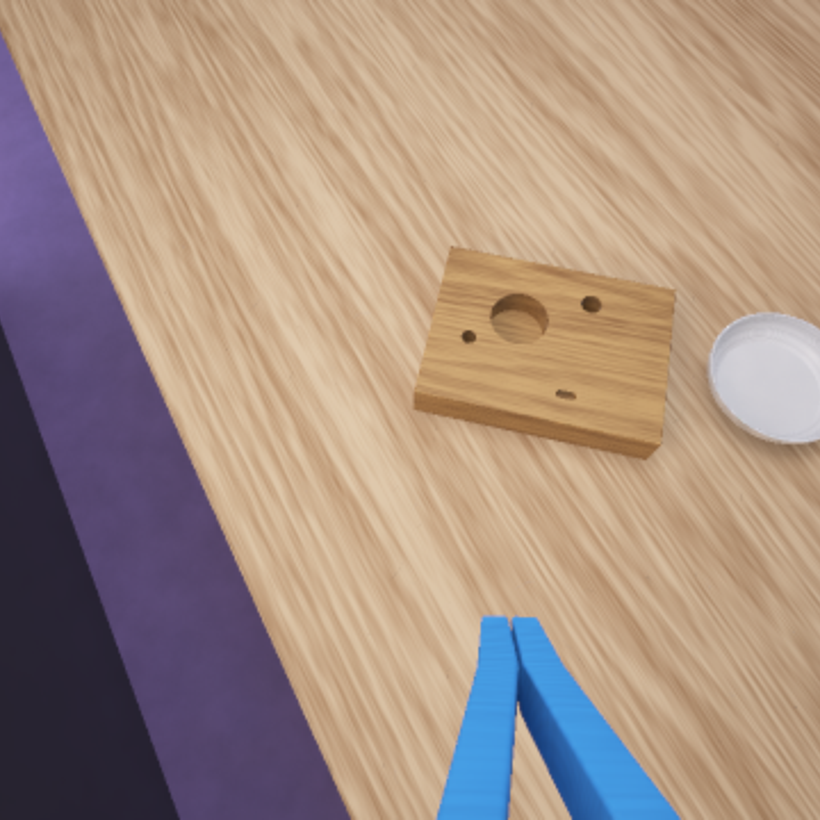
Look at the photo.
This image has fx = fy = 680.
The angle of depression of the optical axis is 67°.
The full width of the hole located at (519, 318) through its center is 30 millimeters.
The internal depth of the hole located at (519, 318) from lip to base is 16 millimeters.
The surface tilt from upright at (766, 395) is 90°.
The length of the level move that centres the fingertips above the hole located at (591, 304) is 192 millimeters.
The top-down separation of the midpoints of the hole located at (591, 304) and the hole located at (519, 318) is 39 millimeters.
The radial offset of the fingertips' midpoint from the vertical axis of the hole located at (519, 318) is 172 millimeters.
